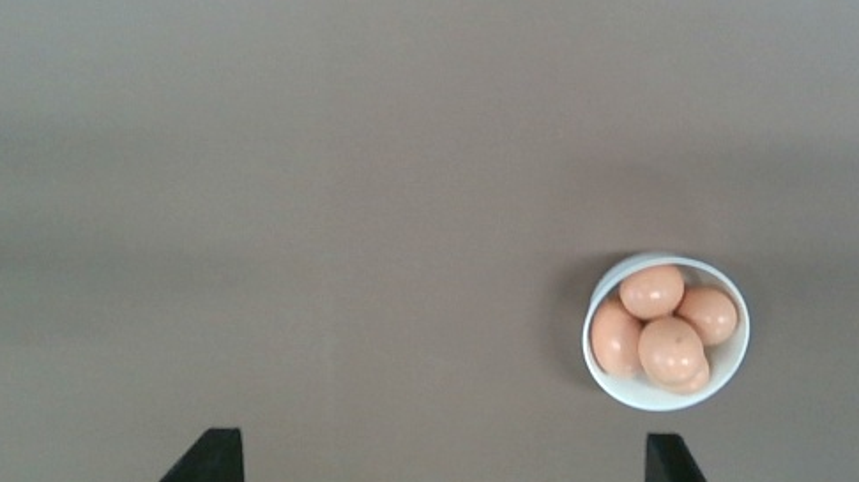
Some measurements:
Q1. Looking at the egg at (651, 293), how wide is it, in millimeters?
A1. 44 mm

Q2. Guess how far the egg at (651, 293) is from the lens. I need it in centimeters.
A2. 47.1 cm

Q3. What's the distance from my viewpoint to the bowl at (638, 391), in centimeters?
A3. 49.6 cm

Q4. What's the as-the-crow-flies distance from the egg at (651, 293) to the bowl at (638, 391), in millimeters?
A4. 78 mm

